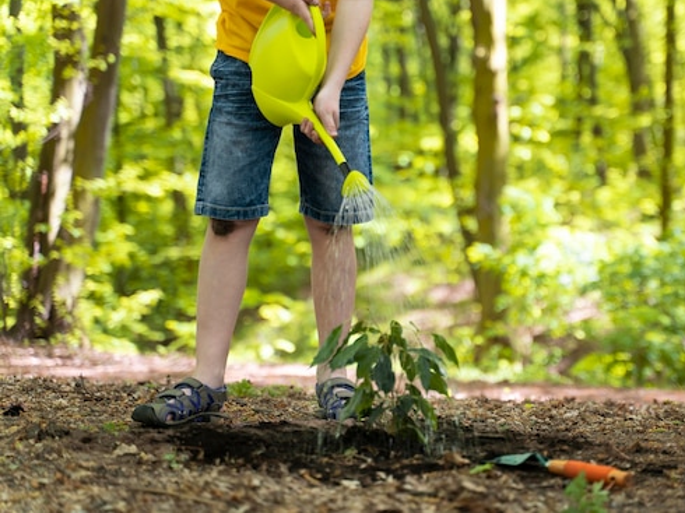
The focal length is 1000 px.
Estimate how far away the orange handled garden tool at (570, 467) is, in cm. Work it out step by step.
Opposite edges: (501, 456), (630, 480)
Real size parallel to the image plane ≈ 31.0 cm
Apparent size = √((630 - 501)² + (480 - 456)²) = 131 px
Distance = focal length × real size / apparent size = 1000 × 31.0 / 131 = 236.6 cm
